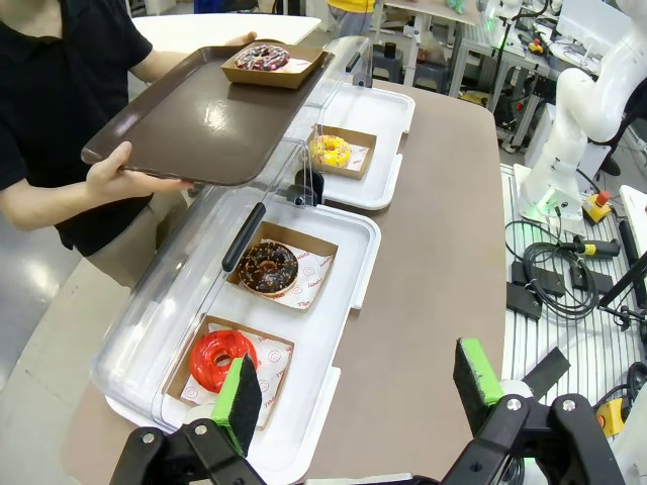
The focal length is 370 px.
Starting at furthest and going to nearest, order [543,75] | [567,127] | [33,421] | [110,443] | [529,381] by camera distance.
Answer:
[543,75] > [33,421] > [567,127] > [529,381] > [110,443]

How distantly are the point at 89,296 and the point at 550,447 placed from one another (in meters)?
1.837

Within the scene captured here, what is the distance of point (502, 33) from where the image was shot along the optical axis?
6.731 feet

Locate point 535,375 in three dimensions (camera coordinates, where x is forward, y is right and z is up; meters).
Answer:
(0.621, 0.429, -0.258)

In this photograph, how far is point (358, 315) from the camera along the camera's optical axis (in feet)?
1.813

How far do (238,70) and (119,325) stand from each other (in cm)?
40.2

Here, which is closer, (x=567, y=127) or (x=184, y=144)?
(x=184, y=144)

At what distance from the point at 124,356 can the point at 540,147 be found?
7.908ft

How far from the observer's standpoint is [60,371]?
1.247 metres

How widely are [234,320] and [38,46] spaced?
1.695ft

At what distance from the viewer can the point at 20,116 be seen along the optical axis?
0.373m

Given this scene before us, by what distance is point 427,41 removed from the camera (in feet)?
7.499

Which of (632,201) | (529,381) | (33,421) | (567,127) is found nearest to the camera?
(529,381)

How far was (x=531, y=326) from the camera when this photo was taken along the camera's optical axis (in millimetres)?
706

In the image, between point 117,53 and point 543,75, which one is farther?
point 543,75

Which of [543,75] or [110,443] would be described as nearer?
[110,443]

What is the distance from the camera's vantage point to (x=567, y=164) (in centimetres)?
78.3

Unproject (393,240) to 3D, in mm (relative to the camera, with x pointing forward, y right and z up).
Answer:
(646, 127, 12)

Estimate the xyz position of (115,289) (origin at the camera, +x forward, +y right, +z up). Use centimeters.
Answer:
(151.9, -96.5, -19.6)

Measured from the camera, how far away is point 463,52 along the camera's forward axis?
78.72 inches

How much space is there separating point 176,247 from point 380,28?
12.862 ft

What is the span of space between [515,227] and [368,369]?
0.625m

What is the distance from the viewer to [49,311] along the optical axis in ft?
4.650
